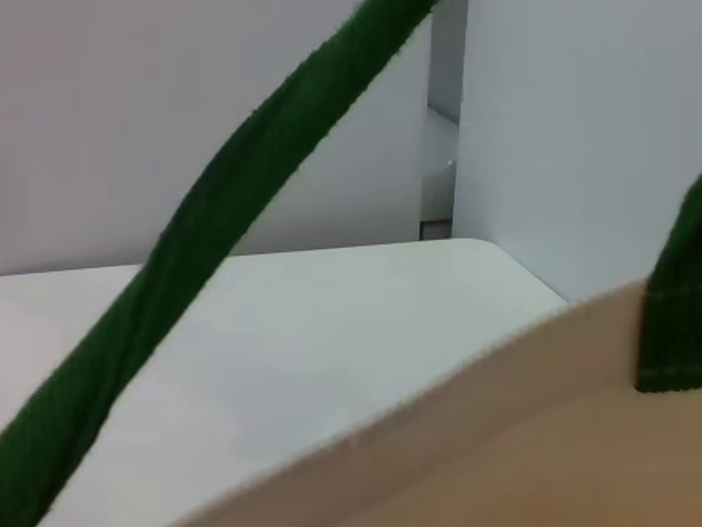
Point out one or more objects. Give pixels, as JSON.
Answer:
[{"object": "green handle", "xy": [253, 190]}]

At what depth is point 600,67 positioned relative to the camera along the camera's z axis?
0.65 metres

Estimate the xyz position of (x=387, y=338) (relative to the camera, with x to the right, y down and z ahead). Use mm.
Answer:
(25, 51, 643)

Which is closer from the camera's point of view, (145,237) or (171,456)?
(171,456)

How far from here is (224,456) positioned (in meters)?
0.51

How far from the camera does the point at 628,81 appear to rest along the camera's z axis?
0.61 m

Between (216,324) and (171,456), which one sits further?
(216,324)

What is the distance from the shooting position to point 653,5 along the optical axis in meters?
0.59

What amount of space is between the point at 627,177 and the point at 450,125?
298mm

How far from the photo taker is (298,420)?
543mm

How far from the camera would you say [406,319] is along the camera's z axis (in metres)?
0.67

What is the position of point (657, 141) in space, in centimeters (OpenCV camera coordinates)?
(18.9, -7.6, 58.9)

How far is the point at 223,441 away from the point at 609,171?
0.32m

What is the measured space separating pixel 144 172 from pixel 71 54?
0.11m

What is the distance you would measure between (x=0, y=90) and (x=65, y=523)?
15.25 inches

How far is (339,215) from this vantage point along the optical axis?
0.87m

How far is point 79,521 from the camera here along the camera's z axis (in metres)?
0.46

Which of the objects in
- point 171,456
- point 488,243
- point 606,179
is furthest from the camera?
point 488,243
